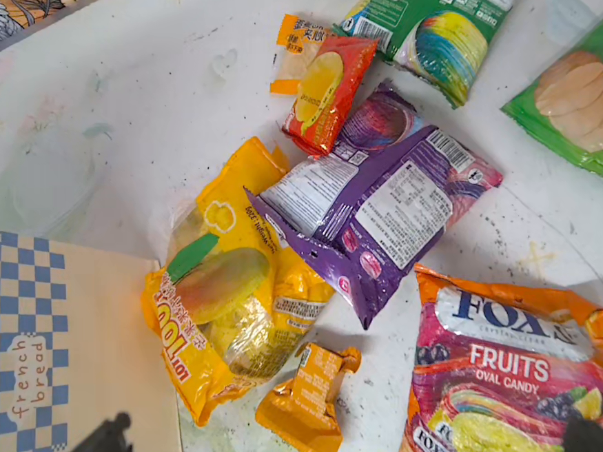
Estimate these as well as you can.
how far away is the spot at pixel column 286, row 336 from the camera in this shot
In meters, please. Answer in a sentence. The distance from the camera to the spot at pixel column 286, row 336 is 0.358 m.
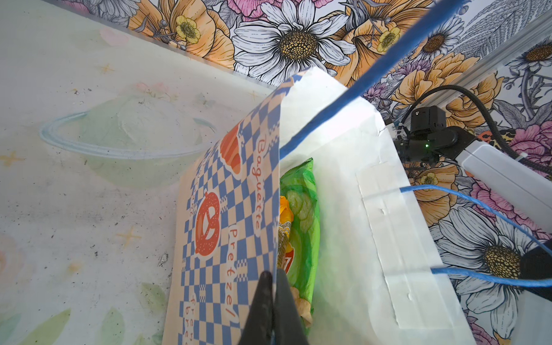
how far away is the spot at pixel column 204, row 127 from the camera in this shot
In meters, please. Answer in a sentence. The distance from the camera to the spot at pixel column 204, row 127 is 0.453 m.
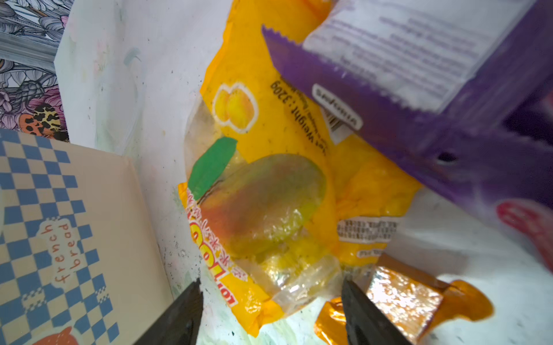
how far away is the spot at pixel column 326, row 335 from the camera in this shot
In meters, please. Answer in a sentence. The distance from the camera to the spot at pixel column 326, row 335 is 0.132 m.
